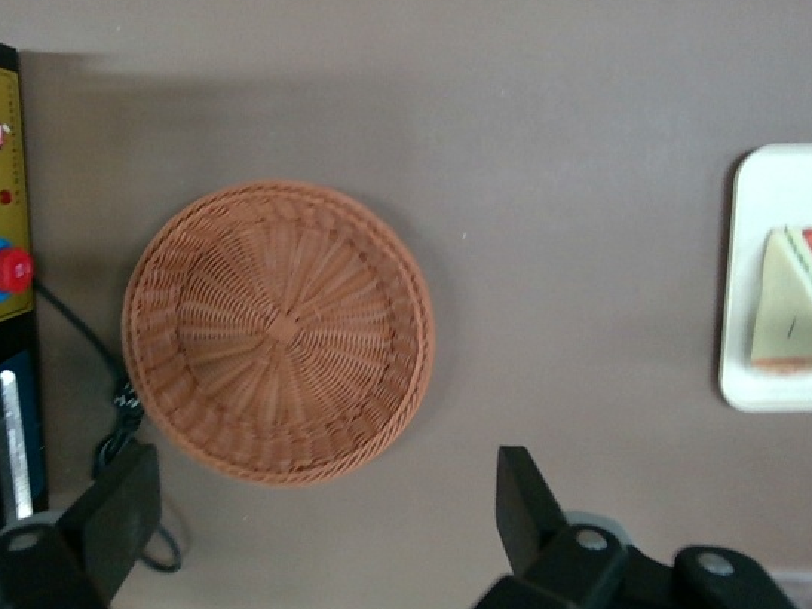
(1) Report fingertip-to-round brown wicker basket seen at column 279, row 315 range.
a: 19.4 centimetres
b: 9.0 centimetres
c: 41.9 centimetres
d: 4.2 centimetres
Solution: c
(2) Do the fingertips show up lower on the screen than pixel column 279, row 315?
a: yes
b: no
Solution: a
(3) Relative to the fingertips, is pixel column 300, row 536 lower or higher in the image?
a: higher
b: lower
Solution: b
